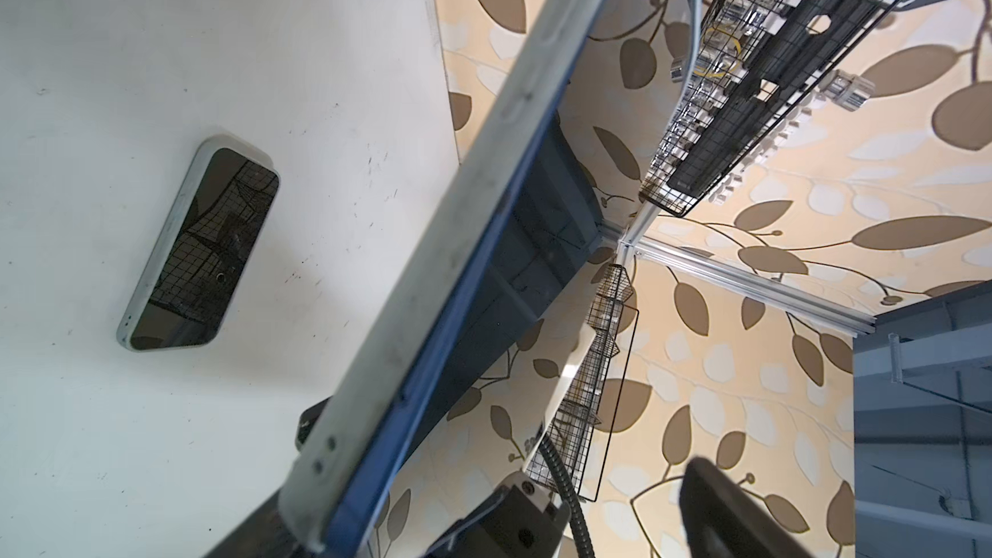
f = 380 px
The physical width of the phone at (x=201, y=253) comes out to 7 centimetres.
